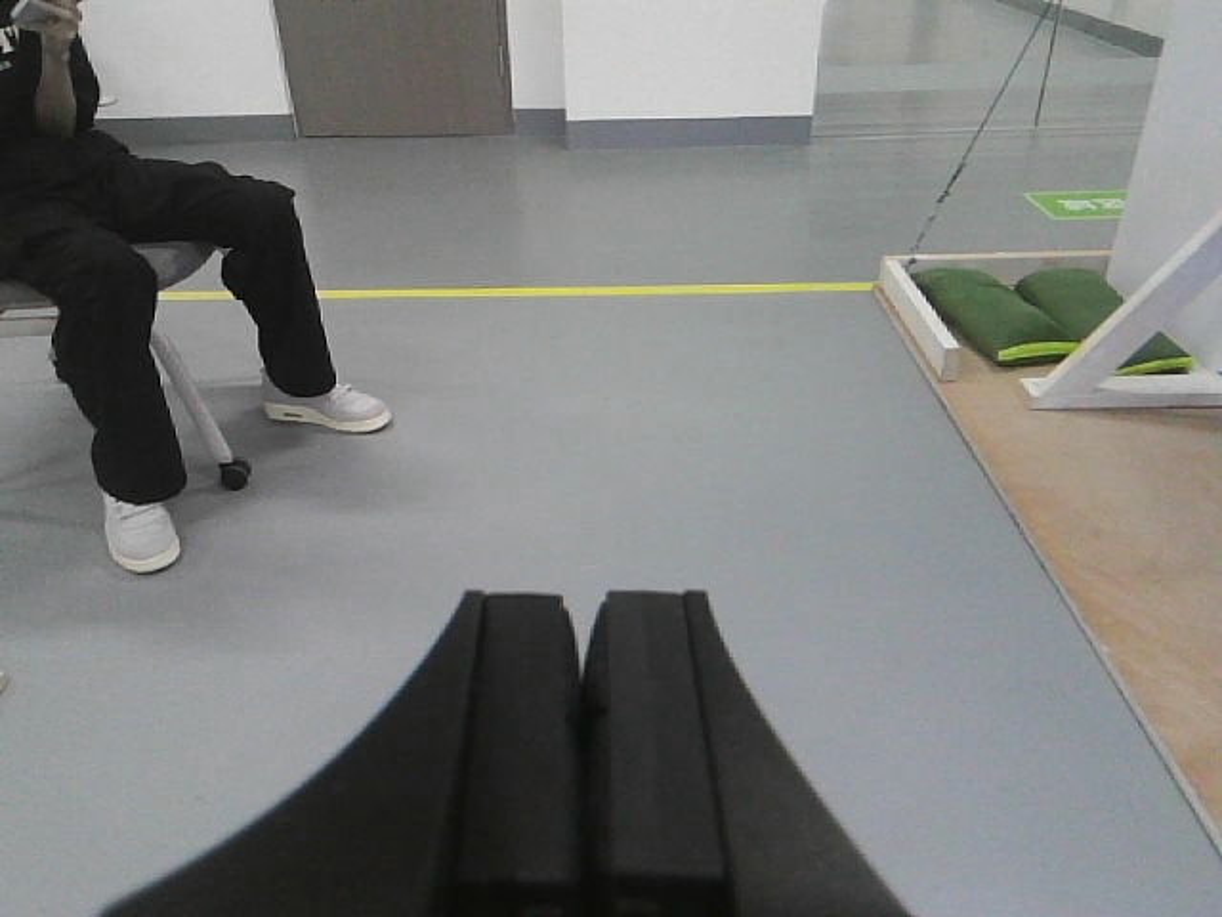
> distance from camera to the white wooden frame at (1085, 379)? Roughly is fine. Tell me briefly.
I'd say 1861 millimeters.
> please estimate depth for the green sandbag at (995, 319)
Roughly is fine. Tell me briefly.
It's 2071 millimeters away.
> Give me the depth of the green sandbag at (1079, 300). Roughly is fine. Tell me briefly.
Maybe 2146 millimeters.
